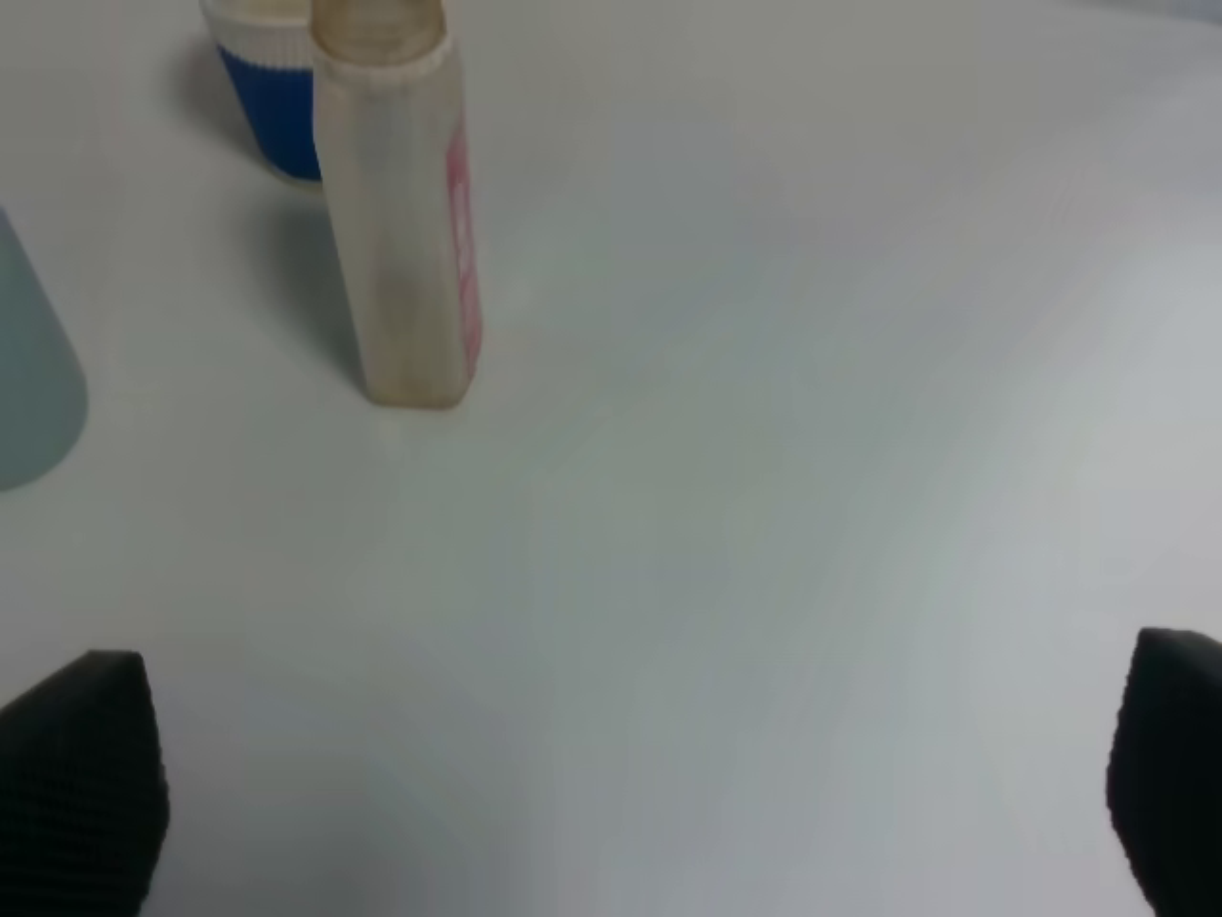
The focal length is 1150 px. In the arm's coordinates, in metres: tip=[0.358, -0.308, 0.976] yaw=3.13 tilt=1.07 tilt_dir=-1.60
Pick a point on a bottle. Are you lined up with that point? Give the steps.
Bottle: pixel (400, 228)
Spot straight below the gripper: below the image
Error right in the image ≈ -0.063 m
Error up in the image ≈ 0.232 m
Image right, in the arm's axes = (cos(yaw), sin(yaw)) = (cos(3.13), sin(3.13)) = (-1.000, 0.012)
Image up, in the arm's axes = (-sin(yaw), cos(yaw)) = (-0.012, -1.000)
Move = error right × image right + error up × image up = -0.063 × (-1.000, 0.012) + 0.232 × (-0.012, -1.000) = (0.060, -0.233) m
New position = tip + move = (0.358, -0.308) + (0.060, -0.233) = (0.418, -0.541) m
Length of the move = √(0.060² + (-0.233)²) = 0.241 m
Lined up (within 0.02 m)? 0.241 ≥ 0.02, so no
